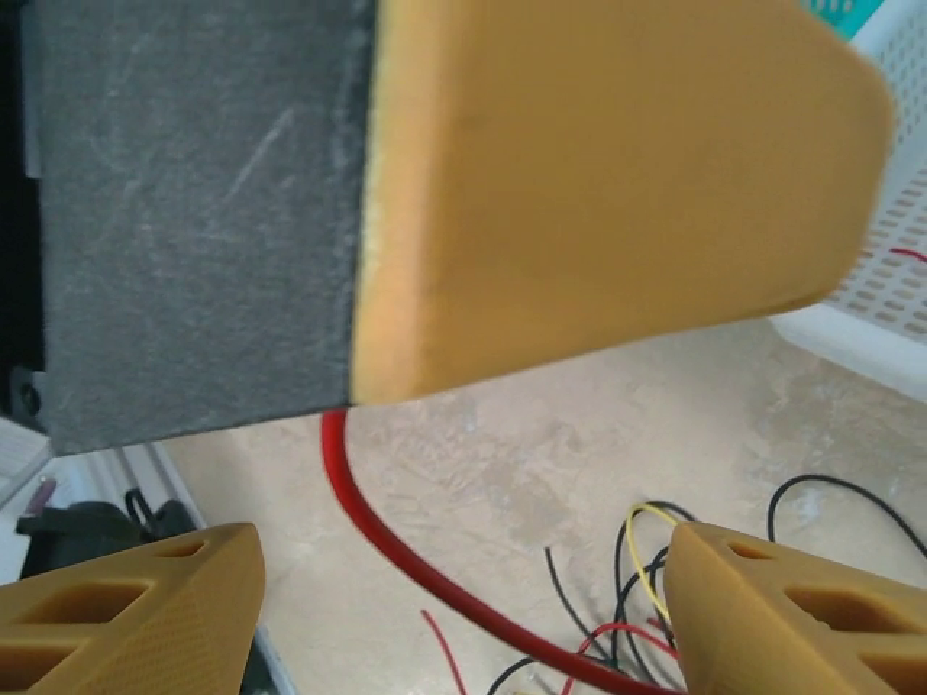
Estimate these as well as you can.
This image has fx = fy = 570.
**Question:** Where along the depth axis is the white basket near column 866, row 329, counting from the camera in centimetres? Tell me briefly.
**Answer:** About 25.2 centimeters.

**Question:** sideways move needed to align with the white basket near column 866, row 329 in centimetres? Tell me briefly.
**Answer:** 17.8 centimeters right, approximately.

